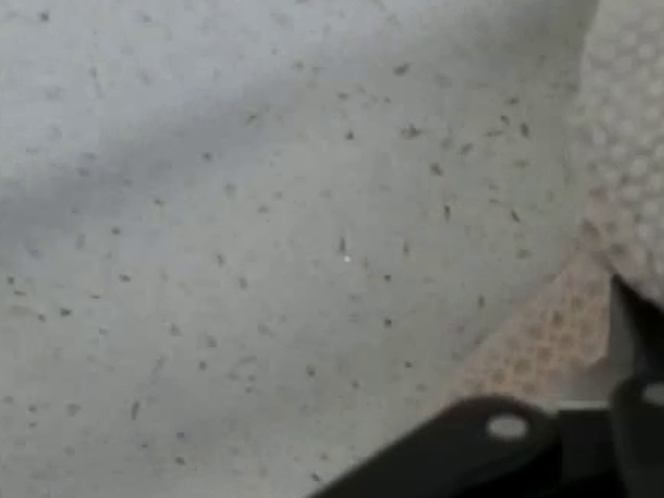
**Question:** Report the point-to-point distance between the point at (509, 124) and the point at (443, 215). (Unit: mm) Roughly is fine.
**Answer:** 25 millimeters or so.

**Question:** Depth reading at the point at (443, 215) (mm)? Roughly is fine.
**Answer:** 239 millimeters from the camera.

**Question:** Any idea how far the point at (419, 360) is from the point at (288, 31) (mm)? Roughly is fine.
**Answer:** I get 80 millimeters.

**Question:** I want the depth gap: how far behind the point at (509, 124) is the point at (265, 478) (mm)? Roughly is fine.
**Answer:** 45 millimeters more distance.

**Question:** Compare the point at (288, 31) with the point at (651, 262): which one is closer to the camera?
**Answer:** The point at (651, 262) is in front.

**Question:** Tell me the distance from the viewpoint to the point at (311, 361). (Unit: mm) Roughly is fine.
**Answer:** 258 millimeters or so.

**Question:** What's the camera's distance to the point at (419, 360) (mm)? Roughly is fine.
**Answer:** Roughly 254 millimeters.

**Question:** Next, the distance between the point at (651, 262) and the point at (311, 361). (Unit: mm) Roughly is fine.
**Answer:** Straight line: 123 millimeters.

